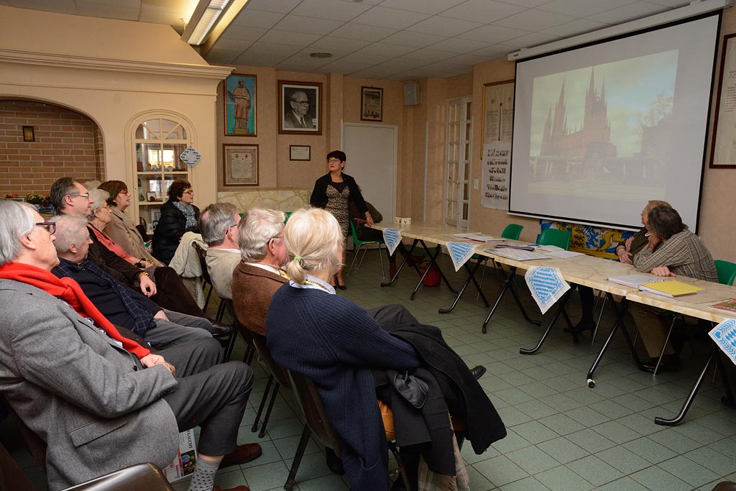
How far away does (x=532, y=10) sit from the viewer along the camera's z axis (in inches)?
192

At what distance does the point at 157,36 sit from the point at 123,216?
299 cm

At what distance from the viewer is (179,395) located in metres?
1.97

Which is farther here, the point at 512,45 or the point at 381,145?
the point at 381,145

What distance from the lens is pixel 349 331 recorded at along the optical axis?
1.78 metres

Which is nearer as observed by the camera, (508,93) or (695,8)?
(695,8)

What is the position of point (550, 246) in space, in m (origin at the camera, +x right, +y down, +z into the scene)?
(1.71, 0.01, 4.79)

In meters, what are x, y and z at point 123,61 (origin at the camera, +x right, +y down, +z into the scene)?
(-2.86, -2.16, 5.99)

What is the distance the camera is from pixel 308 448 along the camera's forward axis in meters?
2.75

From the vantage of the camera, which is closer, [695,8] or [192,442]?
[192,442]

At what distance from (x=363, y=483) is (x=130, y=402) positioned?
2.79 ft

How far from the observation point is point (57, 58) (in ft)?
18.6

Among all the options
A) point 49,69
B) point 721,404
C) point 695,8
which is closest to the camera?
point 721,404

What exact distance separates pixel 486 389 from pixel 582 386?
69 cm

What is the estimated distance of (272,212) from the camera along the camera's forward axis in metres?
2.84

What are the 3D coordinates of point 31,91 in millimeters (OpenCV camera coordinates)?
(-3785, -1733, 5762)

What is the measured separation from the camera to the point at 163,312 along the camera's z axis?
10.4 feet

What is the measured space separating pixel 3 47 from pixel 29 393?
18.1 feet

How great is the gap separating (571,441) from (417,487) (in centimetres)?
107

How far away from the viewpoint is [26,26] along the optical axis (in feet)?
18.5

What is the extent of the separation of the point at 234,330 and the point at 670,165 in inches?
175

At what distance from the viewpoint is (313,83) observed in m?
8.51

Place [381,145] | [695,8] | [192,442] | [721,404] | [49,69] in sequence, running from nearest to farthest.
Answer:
[192,442] → [721,404] → [695,8] → [49,69] → [381,145]
